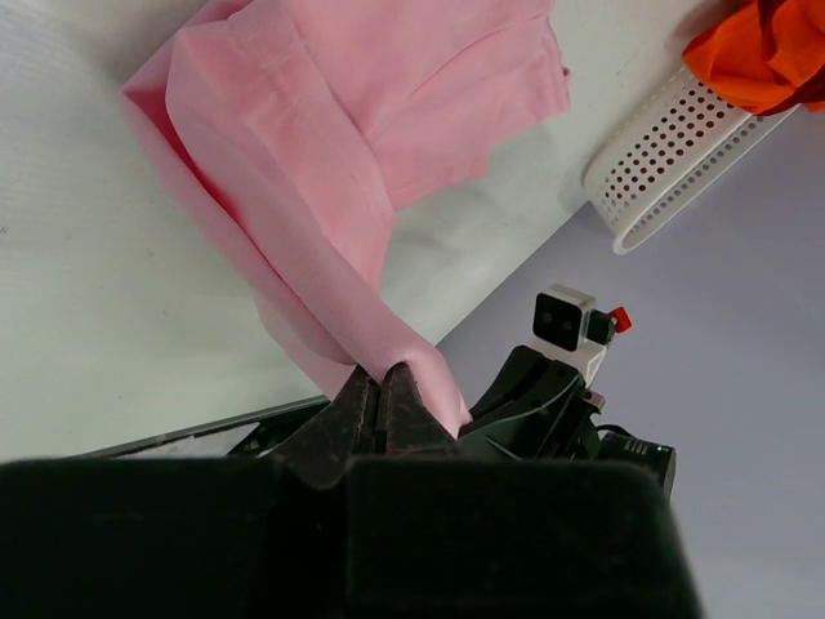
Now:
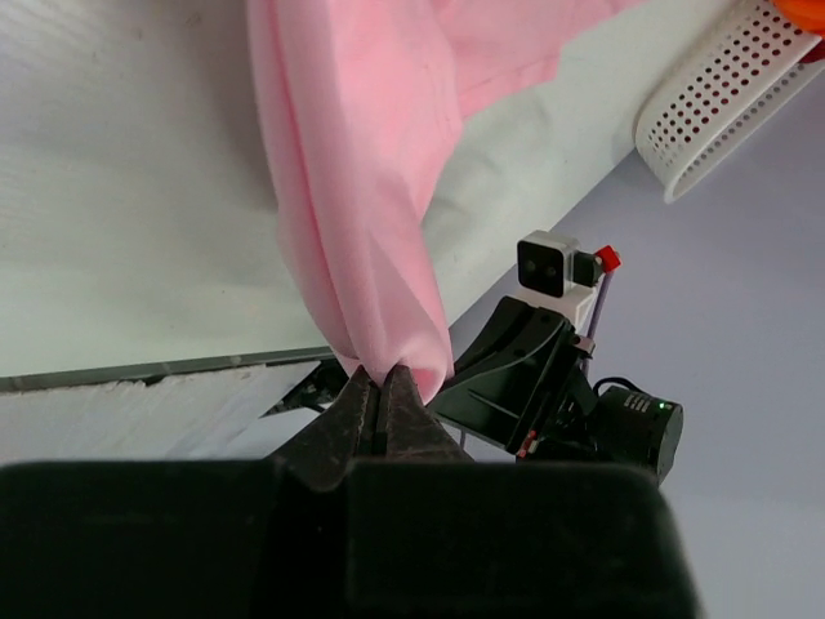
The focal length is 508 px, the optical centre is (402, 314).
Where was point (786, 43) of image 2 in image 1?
[720, 115]
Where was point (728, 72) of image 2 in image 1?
[666, 141]
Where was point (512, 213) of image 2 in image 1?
[454, 273]
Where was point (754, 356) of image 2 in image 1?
[711, 408]
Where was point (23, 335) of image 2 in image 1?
out of view
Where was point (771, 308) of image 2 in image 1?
[728, 361]
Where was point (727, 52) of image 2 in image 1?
[664, 120]
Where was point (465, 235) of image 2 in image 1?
[402, 299]
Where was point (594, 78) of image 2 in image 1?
[515, 158]
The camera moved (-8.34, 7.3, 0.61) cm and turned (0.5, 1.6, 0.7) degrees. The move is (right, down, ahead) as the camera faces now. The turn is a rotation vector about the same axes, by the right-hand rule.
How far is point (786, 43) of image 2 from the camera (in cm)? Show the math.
In image 1: (720, 115)
Lens distortion: small
With the camera's turn undone = (720, 115) rotated by (-0.5, -1.6, -0.7) degrees = (697, 120)
Shift in x = 697 - 786 = -89 px
Pixels from centre = 697 - 402 = 295 px
Depth = (focal length · move right - pixels from centre · move ahead) / shift = (508 · (-8.34) - 295 · 0.61) / (-89) = (-4236.72 - 179.95) / (-89) = -4416.67 / (-89) = 49.6 cm
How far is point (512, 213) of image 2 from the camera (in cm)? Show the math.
In image 1: (454, 273)
Lens distortion: small
With the camera's turn undone = (454, 273) rotated by (-0.5, -1.6, -0.7) degrees = (439, 277)
Shift in x = 439 - 512 = -73 px
Pixels from centre = 439 - 402 = 37 px
Depth = (focal length · move right - pixels from centre · move ahead) / shift = (508 · (-8.34) - 37 · 0.61) / (-73) = (-4236.72 - 22.57) / (-73) = -4259.29 / (-73) = 58.3 cm
